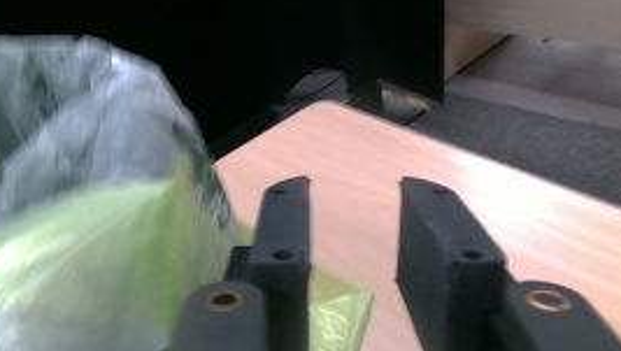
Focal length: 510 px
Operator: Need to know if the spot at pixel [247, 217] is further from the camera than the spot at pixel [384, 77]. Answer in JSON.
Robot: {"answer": false}
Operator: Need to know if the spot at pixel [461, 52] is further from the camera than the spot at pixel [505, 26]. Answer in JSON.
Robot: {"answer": true}
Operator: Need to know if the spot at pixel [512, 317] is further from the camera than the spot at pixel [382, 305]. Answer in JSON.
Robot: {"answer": false}
